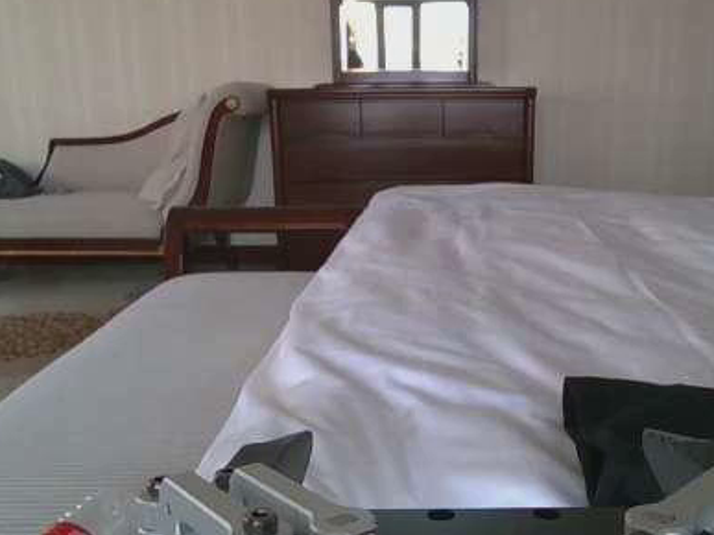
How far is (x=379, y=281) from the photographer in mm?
950

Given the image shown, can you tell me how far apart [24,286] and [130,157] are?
77.1cm

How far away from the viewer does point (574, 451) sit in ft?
1.54

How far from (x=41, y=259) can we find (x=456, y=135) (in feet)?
6.88

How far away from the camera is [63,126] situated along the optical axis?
3.81 metres

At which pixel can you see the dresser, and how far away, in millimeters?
(403, 141), 3205 millimeters

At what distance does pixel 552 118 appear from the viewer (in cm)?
356.3

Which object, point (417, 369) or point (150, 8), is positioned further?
point (150, 8)

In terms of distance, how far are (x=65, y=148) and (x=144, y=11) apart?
0.77 metres

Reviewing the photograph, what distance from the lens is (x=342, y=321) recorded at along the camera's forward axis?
77.9cm

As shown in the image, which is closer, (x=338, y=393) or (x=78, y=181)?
(x=338, y=393)

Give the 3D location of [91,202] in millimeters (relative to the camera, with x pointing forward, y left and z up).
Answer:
(3288, 1133, 281)

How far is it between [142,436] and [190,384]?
0.16m

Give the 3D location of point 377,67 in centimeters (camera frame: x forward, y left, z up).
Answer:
(355.6, -10.6, 96.9)

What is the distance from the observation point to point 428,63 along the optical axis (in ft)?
11.56

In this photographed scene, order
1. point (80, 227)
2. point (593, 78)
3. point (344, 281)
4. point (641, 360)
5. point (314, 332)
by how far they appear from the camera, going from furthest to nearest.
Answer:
point (593, 78), point (80, 227), point (344, 281), point (314, 332), point (641, 360)

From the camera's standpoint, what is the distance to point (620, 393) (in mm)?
478

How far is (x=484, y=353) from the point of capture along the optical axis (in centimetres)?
66.1
